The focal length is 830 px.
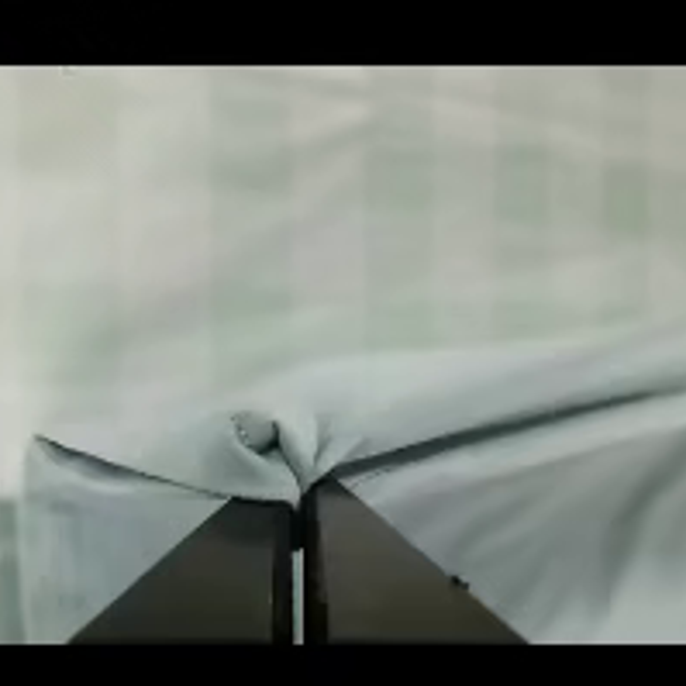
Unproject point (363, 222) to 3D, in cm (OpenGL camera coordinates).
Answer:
(0.9, 5.6, -38.4)

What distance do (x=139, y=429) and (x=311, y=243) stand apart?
11.3 centimetres

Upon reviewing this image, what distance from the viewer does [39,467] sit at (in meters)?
0.307

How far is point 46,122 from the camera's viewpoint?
314mm

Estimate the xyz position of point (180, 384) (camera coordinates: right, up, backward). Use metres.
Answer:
(-0.067, -0.017, -0.338)

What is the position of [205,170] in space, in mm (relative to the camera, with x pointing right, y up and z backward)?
(-57, 72, -346)

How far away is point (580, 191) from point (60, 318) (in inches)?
11.05

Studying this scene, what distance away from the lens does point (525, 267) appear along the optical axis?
43.0 cm

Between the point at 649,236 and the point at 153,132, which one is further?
the point at 649,236

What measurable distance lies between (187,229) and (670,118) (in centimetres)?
30.0

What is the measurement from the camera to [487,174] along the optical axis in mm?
419

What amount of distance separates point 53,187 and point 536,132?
0.248 m

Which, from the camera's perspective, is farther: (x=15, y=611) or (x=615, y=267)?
(x=615, y=267)

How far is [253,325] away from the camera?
0.355 m

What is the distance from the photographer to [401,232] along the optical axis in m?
0.394

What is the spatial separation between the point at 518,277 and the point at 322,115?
132 mm

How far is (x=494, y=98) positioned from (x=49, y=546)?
29.7 centimetres

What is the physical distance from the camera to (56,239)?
315mm

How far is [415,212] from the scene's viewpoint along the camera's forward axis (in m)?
0.399

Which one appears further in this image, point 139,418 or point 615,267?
point 615,267

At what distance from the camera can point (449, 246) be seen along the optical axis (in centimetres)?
40.8
